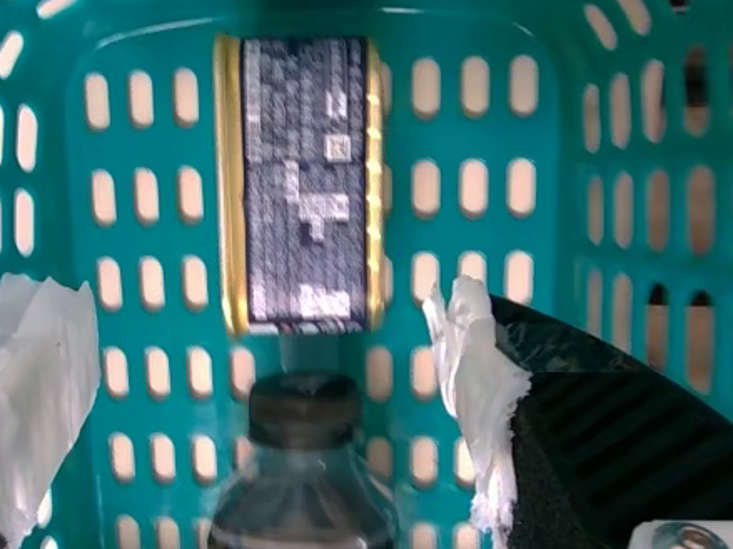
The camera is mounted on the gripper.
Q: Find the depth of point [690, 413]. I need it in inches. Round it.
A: 4in
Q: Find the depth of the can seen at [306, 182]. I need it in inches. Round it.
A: 8in
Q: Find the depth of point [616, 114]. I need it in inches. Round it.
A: 8in
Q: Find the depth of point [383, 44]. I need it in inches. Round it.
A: 10in
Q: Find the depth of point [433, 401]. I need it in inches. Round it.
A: 10in
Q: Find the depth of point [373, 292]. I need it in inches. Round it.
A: 8in
